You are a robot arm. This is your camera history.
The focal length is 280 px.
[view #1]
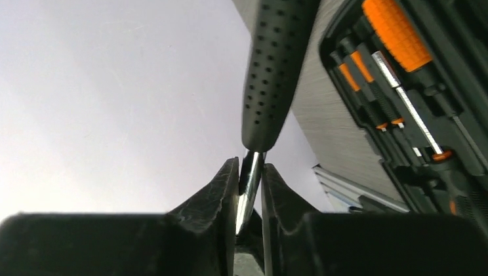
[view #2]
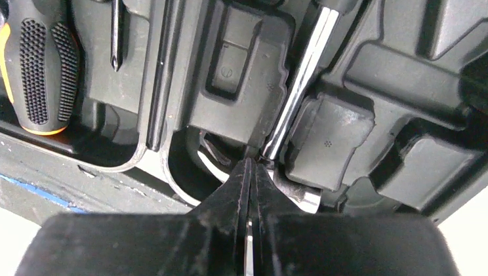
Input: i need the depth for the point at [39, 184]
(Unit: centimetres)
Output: around 22.9 centimetres
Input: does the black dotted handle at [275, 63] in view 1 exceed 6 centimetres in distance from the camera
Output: yes
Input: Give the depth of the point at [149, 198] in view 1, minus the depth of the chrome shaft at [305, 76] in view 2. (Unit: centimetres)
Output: 53.6 centimetres
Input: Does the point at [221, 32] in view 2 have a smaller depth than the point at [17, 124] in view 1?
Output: yes
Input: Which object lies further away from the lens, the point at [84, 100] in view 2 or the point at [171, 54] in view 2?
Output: the point at [84, 100] in view 2
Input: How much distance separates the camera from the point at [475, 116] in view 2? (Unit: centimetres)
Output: around 12.5 centimetres
